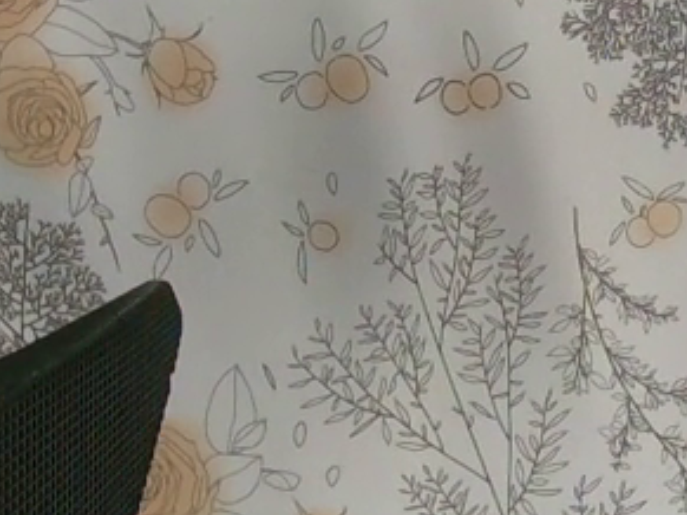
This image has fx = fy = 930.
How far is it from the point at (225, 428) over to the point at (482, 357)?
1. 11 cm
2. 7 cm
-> 2
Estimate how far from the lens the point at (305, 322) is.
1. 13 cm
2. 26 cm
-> 2
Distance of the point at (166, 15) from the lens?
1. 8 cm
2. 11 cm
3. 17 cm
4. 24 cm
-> 4
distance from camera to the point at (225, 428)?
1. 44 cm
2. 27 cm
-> 2
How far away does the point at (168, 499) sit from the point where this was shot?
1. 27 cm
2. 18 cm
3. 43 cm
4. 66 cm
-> 1
